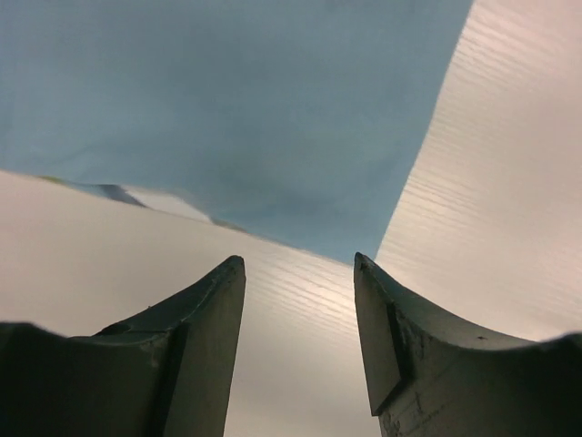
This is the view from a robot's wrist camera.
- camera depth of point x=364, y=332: 5 inches
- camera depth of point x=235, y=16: 8 inches
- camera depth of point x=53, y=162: 9 inches
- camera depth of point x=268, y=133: 8 inches
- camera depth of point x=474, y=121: 8 inches
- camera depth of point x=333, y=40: 8 inches
